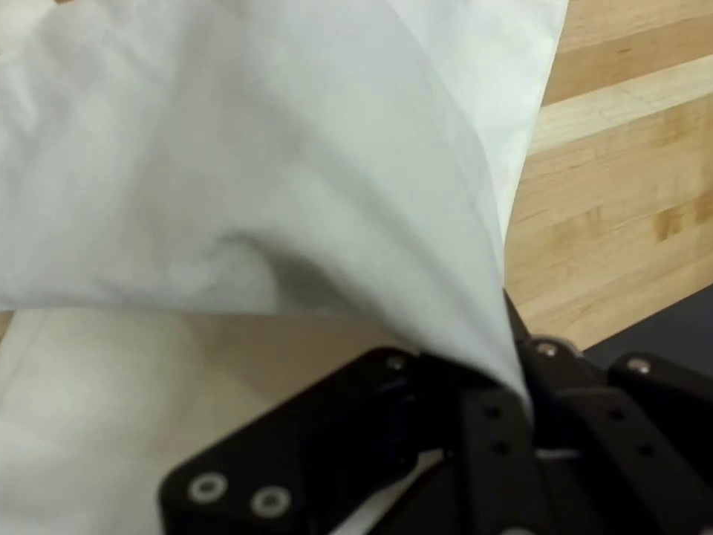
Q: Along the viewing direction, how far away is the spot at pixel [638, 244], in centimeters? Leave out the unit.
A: 38.7
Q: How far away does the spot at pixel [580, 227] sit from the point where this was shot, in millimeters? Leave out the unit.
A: 354
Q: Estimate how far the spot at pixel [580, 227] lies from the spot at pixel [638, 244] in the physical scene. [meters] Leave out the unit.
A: 0.066
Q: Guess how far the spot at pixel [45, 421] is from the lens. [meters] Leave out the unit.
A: 0.241
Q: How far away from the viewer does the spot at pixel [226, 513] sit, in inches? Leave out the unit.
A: 3.2
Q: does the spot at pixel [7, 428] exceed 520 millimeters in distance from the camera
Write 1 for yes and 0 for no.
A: 0
